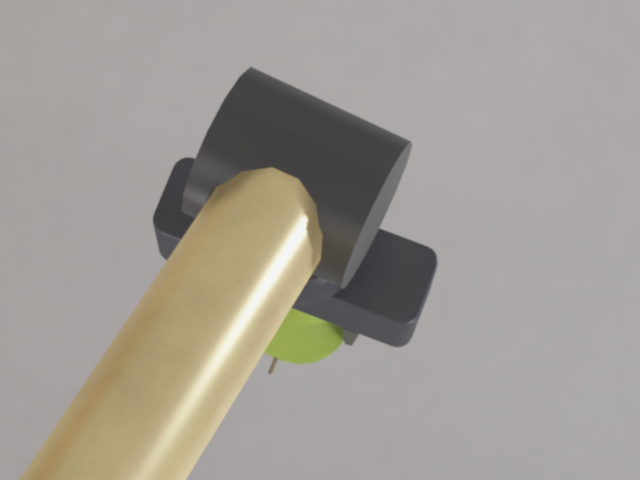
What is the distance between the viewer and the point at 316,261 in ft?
3.186

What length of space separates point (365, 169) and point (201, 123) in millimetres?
1644

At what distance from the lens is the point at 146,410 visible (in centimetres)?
87.7

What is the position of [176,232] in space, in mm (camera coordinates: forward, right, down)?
(1115, -72, -4)

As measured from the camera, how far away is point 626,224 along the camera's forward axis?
101.20 inches

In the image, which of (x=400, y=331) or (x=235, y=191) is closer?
(x=235, y=191)

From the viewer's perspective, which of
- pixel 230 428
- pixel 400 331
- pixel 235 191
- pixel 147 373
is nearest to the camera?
pixel 147 373

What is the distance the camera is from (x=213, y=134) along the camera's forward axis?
97.0 centimetres

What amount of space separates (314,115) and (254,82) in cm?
3.1

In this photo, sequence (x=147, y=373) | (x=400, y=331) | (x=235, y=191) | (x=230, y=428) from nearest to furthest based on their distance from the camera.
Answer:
(x=147, y=373) → (x=235, y=191) → (x=400, y=331) → (x=230, y=428)

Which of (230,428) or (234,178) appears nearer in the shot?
(234,178)

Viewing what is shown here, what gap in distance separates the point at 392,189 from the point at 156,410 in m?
0.187

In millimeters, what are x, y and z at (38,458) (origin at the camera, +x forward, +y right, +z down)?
(869, -110, 85)

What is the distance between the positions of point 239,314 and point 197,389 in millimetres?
42

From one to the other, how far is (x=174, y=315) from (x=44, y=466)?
3.47 inches

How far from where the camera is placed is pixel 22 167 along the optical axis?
258.2cm

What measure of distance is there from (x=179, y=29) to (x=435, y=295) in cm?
43.9

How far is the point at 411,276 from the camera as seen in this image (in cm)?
111.2

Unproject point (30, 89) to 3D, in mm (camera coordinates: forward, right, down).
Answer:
(2608, -338, -176)

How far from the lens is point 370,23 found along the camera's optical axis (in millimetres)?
2635

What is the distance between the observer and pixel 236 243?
36.90 inches

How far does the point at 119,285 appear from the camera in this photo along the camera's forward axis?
100.18 inches
